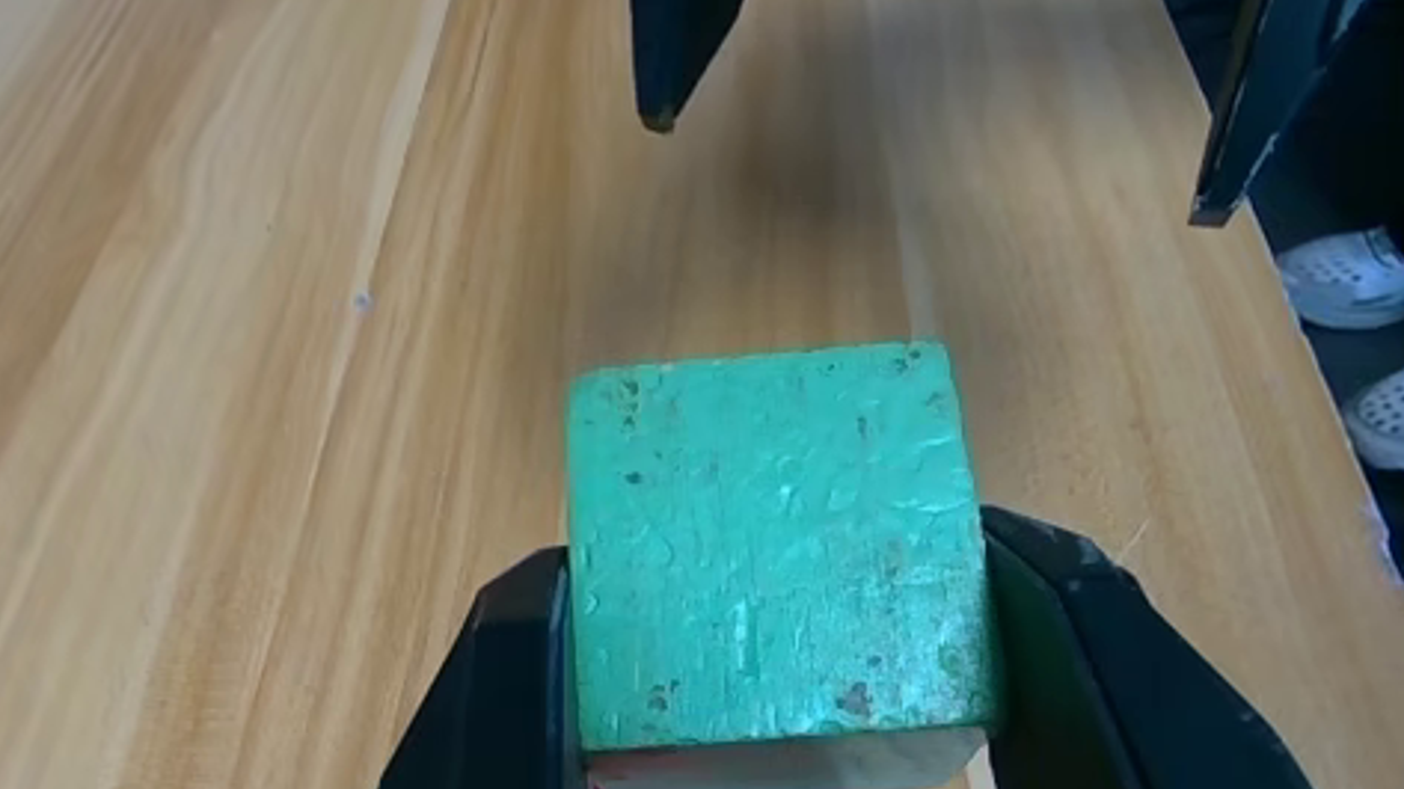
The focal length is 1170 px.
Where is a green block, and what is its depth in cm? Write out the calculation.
Pixel: (779, 550)
Edge pixels: (574, 594), (985, 559)
Span in pixels = √((985 - 574)² + (594 - 559)²) = 412 px
True span ≈ 3.9 cm
Depth = focal length × true span / span in pixels = 1170 × 3.9 / 412 = 11.1 cm
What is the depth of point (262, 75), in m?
0.366
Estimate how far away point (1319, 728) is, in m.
0.214
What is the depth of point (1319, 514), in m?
0.242
